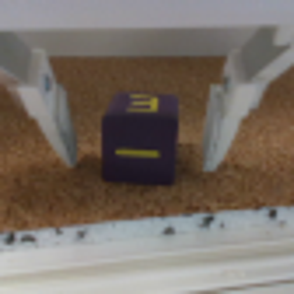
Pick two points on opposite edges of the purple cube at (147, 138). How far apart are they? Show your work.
Physical span ≈ 3.4 cm
Opposite edges: (103, 138), (176, 138)
Span in pixels = 176 − 103 = 73 px
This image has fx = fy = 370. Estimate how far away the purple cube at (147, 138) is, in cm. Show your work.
Depth = focal length × physical span ÷ span in pixels = 370 × 3.4 ÷ 73 = 17.2 cm
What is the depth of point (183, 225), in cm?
16.4
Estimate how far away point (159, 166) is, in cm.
17.8
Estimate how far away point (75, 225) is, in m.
0.149
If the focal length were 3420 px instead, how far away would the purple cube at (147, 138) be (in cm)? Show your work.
Depth = focal length × physical span ÷ span in pixels = 3420 × 3.4 ÷ 73 = 159.3 cm
